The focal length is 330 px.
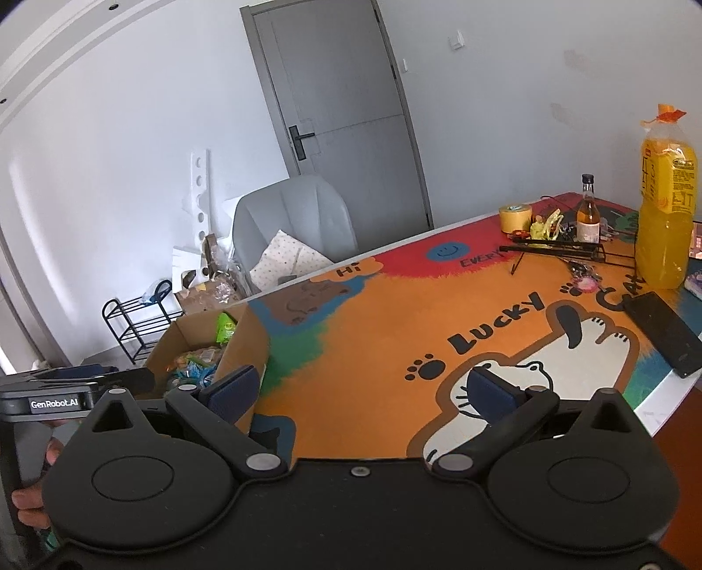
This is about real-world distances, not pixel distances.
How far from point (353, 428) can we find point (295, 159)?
1928mm

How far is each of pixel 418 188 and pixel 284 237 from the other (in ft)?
4.296

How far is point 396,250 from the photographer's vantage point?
0.761 m

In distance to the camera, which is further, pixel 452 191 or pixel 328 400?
pixel 452 191

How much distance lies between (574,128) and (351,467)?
1.113 meters

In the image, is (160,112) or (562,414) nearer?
(562,414)

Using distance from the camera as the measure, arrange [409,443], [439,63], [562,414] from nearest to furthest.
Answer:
[562,414] < [409,443] < [439,63]

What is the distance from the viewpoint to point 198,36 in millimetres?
1438

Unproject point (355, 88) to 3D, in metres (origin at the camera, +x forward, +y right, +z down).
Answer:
(1.840, -0.031, -1.305)

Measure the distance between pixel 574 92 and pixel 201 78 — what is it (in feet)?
6.605

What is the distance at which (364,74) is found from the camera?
1.808m

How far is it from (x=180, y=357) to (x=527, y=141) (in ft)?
4.142

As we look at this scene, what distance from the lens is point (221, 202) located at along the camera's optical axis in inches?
76.65

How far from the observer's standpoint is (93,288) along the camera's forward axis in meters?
1.926

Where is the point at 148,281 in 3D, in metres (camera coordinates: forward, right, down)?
(2.018, -1.537, -0.062)

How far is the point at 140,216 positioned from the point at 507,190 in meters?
2.209

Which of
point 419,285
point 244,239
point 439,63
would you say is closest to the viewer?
point 419,285

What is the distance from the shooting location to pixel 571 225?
59.1 cm

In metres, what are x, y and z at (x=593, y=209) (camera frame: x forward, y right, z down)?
(0.514, 0.459, -0.158)

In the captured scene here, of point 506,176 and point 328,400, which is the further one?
point 506,176

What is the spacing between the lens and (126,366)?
6.505ft

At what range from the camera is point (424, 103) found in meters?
1.707

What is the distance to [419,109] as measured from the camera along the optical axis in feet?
5.932
